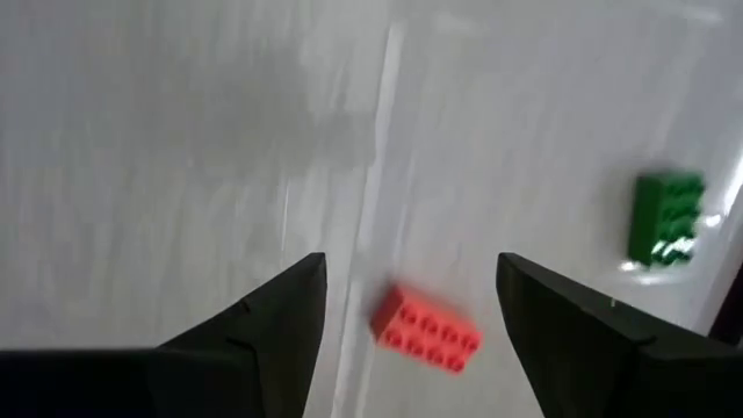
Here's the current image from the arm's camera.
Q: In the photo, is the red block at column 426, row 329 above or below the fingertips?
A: below
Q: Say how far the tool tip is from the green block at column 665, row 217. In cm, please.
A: 22.5 centimeters
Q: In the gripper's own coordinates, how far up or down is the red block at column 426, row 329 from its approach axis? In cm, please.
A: 9.1 centimeters down
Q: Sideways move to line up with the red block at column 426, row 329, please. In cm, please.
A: 2.2 centimeters right
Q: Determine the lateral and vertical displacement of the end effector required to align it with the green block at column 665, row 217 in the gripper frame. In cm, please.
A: 18.0 centimeters right; 3.4 centimeters down
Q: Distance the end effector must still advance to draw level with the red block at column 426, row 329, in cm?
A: 9.0 centimeters
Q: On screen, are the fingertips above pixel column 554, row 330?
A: yes
